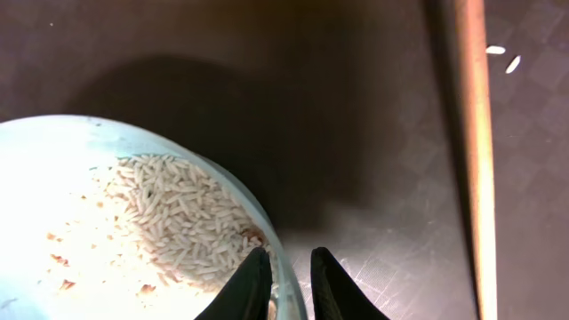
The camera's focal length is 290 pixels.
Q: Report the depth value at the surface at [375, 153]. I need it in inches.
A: 4.4 inches
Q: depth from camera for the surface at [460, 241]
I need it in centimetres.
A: 11.4 centimetres
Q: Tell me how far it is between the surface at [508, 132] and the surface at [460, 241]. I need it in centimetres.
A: 4.5 centimetres
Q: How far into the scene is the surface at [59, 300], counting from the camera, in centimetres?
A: 11.1 centimetres
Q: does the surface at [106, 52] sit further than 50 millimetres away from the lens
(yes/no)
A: yes
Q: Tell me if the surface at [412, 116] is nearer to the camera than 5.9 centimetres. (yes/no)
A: no
